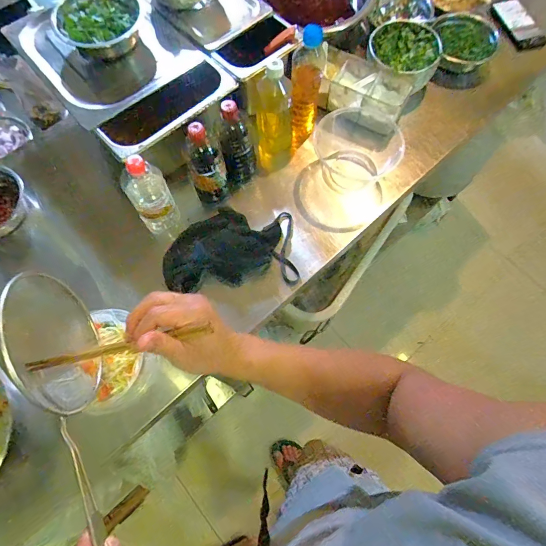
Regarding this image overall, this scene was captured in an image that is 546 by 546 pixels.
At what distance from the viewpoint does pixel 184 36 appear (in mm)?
725

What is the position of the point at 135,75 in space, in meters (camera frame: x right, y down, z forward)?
(-0.270, -0.388, 0.722)

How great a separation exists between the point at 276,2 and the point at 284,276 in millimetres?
720

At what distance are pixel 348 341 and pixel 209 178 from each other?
3.282 feet

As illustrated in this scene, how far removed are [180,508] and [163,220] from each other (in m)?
1.008

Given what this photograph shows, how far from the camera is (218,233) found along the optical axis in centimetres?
69.6

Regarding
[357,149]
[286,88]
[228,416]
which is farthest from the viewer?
[228,416]

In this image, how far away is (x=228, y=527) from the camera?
49.03 inches

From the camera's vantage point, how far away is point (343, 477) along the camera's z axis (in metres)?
0.567

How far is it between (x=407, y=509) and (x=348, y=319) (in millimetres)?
1220

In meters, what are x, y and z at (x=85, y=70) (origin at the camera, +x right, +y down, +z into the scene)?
(-0.360, -0.389, 0.703)

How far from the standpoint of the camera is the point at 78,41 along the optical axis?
2.208ft

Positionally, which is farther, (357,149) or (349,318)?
(349,318)

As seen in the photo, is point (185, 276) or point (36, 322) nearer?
point (36, 322)

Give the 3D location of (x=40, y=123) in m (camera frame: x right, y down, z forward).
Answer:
(-0.567, -0.366, 0.896)

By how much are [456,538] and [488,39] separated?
1.029m

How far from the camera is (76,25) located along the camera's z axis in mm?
680

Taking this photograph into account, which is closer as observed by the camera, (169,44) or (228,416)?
(169,44)

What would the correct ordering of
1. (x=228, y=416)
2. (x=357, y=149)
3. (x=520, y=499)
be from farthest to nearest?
(x=228, y=416)
(x=357, y=149)
(x=520, y=499)

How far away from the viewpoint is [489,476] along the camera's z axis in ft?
0.744

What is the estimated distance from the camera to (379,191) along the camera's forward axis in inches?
30.61

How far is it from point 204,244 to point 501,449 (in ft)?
1.832

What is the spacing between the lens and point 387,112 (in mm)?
730
